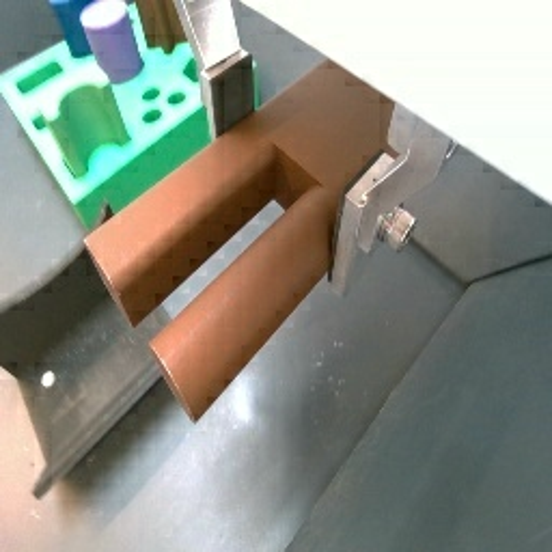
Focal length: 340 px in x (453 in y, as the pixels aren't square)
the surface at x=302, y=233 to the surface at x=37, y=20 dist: 61.4 centimetres.
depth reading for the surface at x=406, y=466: 20.3 centimetres.
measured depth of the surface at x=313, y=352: 28.1 centimetres.
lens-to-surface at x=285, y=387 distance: 26.9 centimetres.
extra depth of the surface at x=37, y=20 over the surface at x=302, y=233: 39.4 centimetres.
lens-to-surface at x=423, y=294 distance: 29.8 centimetres.
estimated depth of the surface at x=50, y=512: 23.9 centimetres.
